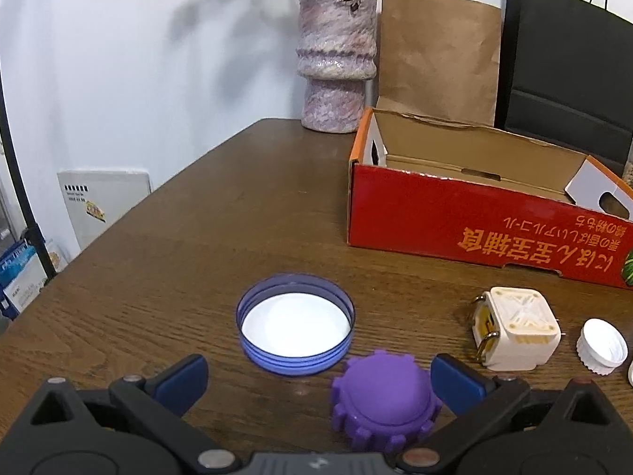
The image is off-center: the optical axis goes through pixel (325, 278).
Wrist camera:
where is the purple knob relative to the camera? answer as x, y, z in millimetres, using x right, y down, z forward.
(29, 59, 145)
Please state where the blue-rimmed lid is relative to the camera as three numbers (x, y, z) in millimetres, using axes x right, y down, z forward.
(-2, 22, 210)
